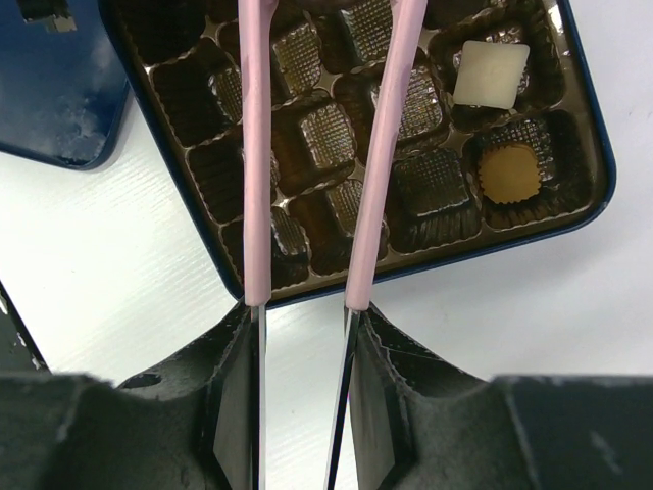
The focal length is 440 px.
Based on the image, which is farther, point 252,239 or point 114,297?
point 114,297

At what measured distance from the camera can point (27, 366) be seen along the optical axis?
30.6 cm

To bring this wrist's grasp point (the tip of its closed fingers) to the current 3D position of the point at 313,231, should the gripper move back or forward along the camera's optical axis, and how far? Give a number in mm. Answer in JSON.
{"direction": "forward", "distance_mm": 56}

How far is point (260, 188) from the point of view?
0.371 ft

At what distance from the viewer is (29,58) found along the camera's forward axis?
30.1 centimetres

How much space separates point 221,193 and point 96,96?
16.0 centimetres

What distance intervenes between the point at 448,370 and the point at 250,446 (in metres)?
0.044

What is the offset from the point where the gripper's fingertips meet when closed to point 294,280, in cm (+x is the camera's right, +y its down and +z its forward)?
(-0.7, -0.1, 5.1)

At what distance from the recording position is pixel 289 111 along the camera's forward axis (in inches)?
8.04

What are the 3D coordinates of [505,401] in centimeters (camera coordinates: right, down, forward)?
(1.3, 1.2, 3.3)

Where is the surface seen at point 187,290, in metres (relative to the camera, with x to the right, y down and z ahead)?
(-0.096, 0.031, 0.299)

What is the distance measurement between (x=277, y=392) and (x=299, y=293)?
12.7cm

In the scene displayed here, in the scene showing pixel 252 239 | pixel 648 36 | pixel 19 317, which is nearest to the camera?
pixel 252 239

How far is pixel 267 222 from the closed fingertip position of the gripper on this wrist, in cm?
4.1

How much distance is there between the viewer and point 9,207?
306 mm

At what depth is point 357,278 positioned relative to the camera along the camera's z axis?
0.394 ft

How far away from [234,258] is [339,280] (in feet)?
0.171

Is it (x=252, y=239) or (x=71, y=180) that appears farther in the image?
(x=71, y=180)

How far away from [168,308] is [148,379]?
0.241 m

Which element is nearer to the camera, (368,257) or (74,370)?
(368,257)

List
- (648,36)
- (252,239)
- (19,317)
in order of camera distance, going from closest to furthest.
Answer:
1. (252,239)
2. (648,36)
3. (19,317)

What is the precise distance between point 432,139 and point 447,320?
14.1 centimetres

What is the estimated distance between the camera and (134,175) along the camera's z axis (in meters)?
0.300

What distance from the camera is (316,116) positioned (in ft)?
0.671

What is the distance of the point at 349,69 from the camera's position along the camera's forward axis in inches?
7.86

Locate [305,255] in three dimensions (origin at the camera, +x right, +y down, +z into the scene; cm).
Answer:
(-1.0, 0.5, 20.4)

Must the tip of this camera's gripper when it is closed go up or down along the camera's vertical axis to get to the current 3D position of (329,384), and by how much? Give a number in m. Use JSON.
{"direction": "down", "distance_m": 0.076}
